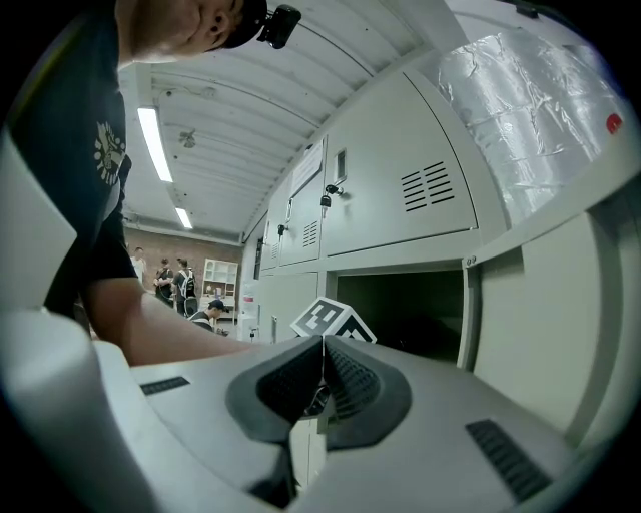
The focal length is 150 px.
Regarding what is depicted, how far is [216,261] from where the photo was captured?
3.890 metres

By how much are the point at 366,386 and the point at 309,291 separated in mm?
299

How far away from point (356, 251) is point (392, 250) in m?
0.069

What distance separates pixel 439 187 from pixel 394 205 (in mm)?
68

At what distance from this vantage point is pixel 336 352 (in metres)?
0.092

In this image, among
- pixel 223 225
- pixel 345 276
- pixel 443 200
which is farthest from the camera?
pixel 223 225

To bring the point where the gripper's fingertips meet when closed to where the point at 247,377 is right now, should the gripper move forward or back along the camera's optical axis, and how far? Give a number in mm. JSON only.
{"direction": "back", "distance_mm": 52}

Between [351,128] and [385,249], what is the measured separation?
13.54 inches

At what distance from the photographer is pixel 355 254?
259 millimetres

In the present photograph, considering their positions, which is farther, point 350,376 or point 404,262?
point 404,262

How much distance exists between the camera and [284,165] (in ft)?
6.097

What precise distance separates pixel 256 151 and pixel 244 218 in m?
2.206

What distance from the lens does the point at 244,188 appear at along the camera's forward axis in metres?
2.327

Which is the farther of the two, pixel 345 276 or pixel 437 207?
pixel 345 276

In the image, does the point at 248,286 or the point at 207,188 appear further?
the point at 207,188

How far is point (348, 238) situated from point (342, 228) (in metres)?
0.030

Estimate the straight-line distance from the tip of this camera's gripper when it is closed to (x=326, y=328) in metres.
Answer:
0.065

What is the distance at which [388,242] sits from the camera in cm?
21.0

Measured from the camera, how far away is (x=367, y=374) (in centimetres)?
6.6

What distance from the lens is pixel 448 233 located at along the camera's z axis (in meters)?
0.144

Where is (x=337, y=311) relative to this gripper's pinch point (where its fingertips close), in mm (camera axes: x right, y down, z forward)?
(25, 12, 73)

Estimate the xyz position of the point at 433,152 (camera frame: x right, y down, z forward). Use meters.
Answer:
(0.156, -0.149, 0.158)

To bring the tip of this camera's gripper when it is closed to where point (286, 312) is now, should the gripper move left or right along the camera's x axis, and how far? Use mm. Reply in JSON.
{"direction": "left", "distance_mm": 101}

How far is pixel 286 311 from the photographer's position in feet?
1.459

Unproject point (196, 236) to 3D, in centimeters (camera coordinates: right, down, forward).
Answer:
(-357.2, -61.9, 357.1)

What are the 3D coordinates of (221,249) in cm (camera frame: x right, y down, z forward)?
(-294.4, -25.4, 396.9)

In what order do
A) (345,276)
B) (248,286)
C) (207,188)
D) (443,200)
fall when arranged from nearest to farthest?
(443,200) → (345,276) → (248,286) → (207,188)
